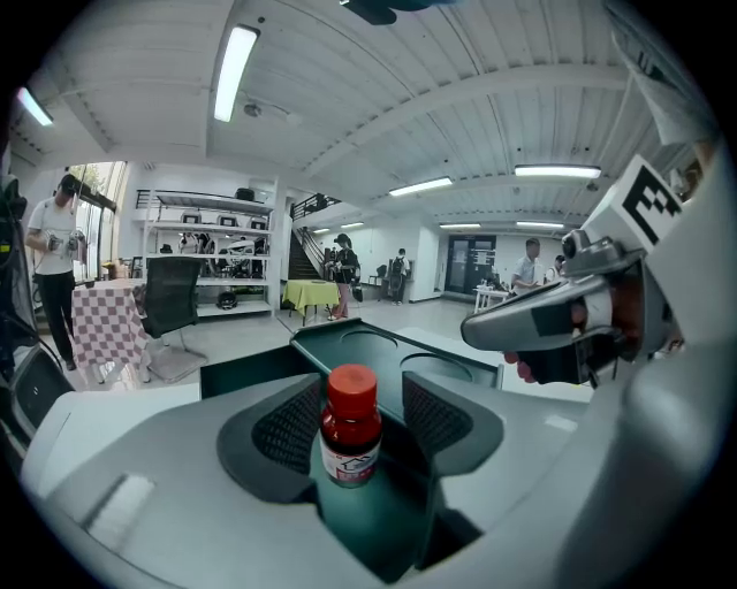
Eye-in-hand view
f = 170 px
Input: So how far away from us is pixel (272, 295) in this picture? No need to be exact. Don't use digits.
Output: ten feet
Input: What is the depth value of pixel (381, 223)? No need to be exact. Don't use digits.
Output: eighteen feet
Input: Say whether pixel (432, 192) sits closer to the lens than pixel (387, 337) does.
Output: no
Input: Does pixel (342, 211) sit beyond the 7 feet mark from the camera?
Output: yes
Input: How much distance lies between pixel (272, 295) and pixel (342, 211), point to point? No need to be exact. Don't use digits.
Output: eleven feet
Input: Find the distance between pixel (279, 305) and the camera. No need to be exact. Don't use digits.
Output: ten feet
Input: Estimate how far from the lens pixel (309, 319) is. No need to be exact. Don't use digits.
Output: ten feet
